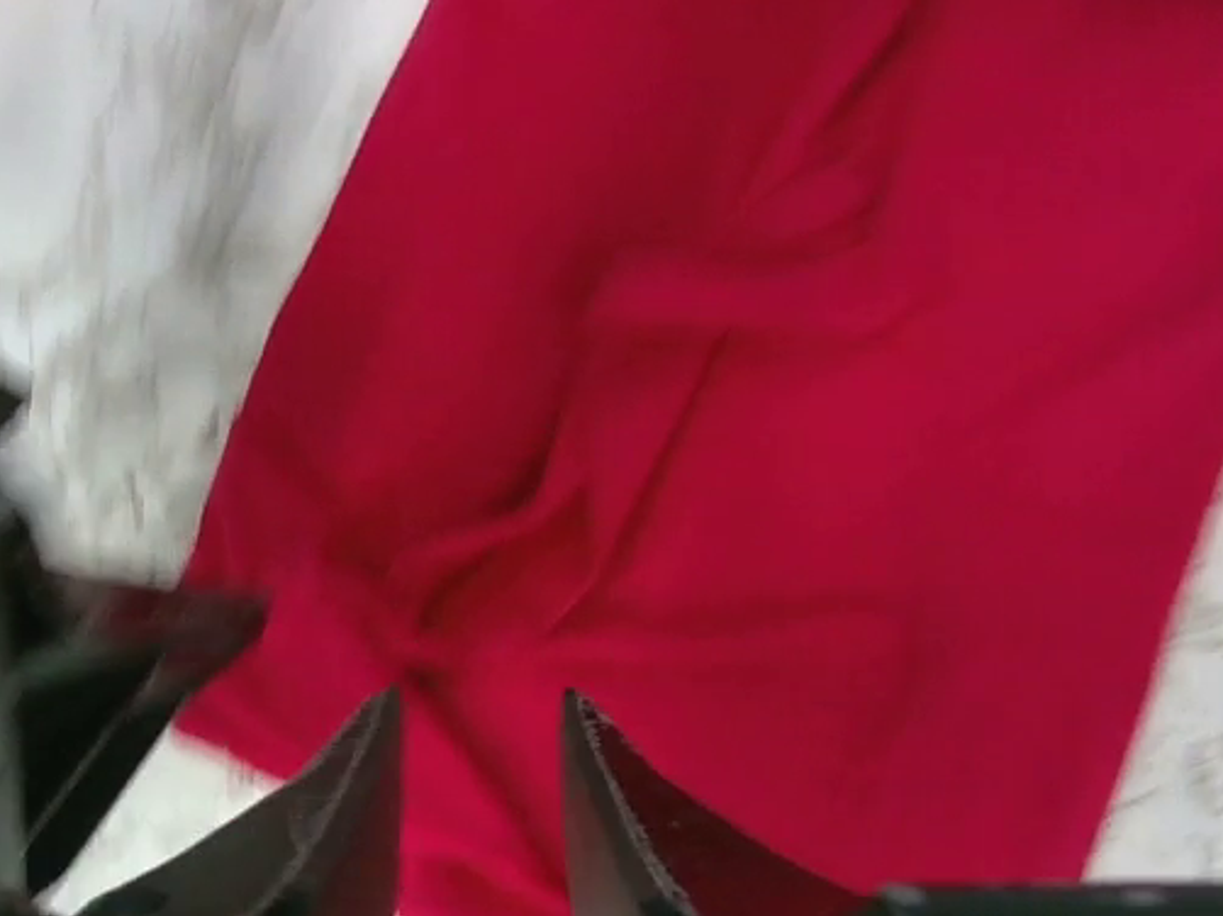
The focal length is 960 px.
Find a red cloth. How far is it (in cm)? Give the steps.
Pixel: (758, 371)
Opposite edges: (213, 495), (1209, 495)
Apparent size = 1209 - 213 = 996 px
Actual size ~ 23.8 cm
Depth = focal length * actual size / apparent size = 960 * 23.8 / 996 = 22.9 cm
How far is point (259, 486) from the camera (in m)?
0.252
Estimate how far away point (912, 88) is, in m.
0.218
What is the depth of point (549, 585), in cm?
22.9
